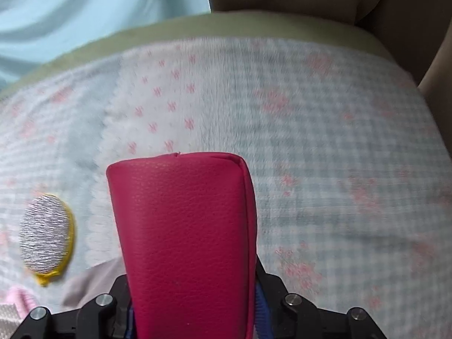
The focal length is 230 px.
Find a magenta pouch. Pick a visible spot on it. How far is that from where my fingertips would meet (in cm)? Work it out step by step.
Where the fingertips would meet: pixel (198, 260), depth: about 12.9 cm
Magenta pouch: pixel (185, 248), depth: about 7.9 cm
Ahead = object depth - fingertip depth = 7.9 - 12.9 = -5.0 cm
Right of the fingertips: about -0.5 cm
Down from the fingertips: about -1.8 cm
Total distance = sqrt(ahead^2 + right^2 + down^2) = sqrt((-5.0)^2 + (-0.5)^2 + (-1.8)^2) = 5.3 cm
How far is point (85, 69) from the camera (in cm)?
34.3
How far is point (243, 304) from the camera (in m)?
0.078
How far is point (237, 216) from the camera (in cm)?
8.1
